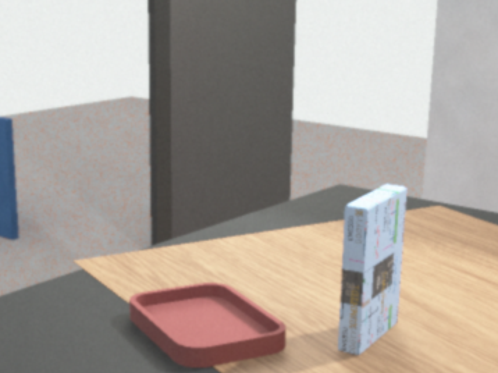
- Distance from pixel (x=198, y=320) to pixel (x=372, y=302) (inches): 4 in
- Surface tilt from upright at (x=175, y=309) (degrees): 89°
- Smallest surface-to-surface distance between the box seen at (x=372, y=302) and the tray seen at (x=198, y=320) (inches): 1 in
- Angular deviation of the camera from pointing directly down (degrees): 76°
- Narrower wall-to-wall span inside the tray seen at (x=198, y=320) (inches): 2 in
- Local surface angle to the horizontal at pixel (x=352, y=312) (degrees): 90°
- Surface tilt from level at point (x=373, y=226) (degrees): 90°
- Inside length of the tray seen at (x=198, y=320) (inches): 3 in
